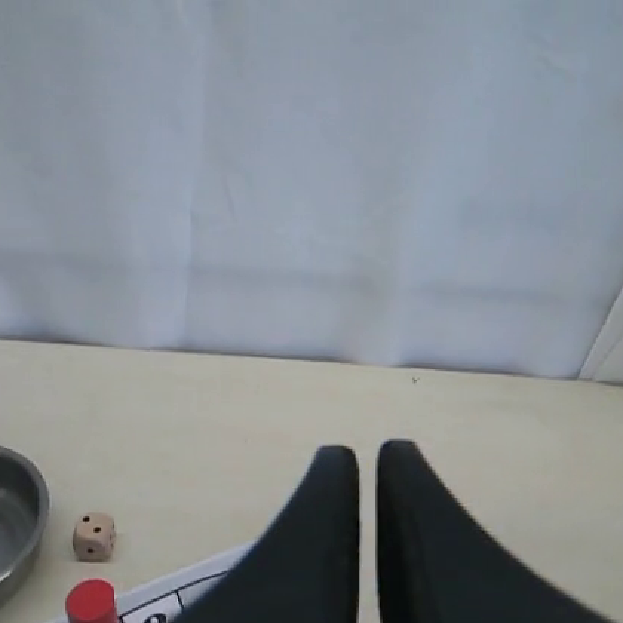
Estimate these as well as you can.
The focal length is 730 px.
Q1. Which way must the die move to be centred horizontally in the photo, right or left?
A1. right

Q2. With the gripper camera view in mind, would the die be wider than 20 mm? Answer yes or no.
A2. yes

